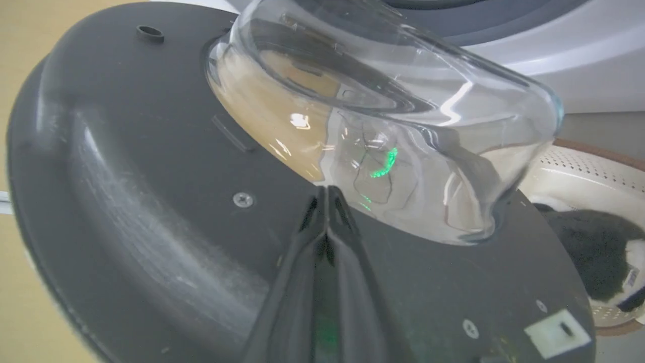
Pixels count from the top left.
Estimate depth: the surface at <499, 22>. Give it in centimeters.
It's 27.3 cm away.
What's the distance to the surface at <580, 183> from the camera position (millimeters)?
424 mm from the camera.
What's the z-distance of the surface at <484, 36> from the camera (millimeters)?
The camera is 301 mm from the surface at <484, 36>.
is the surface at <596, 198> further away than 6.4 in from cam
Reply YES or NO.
YES
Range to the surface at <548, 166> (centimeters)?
Looks like 45.9 cm.
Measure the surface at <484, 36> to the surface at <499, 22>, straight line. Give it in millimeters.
I'd say 28 mm.
